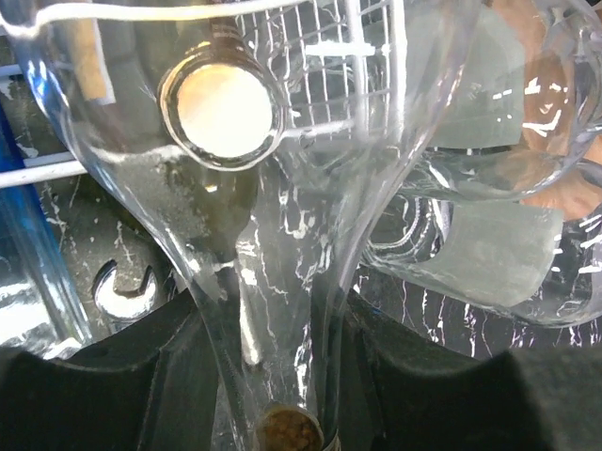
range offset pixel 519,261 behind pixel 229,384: 11.5 centimetres
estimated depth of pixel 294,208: 10.4 centimetres
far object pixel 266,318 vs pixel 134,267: pixel 134,267
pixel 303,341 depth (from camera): 10.2 centimetres
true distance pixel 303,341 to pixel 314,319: 0.6 centimetres
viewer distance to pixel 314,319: 10.4 centimetres
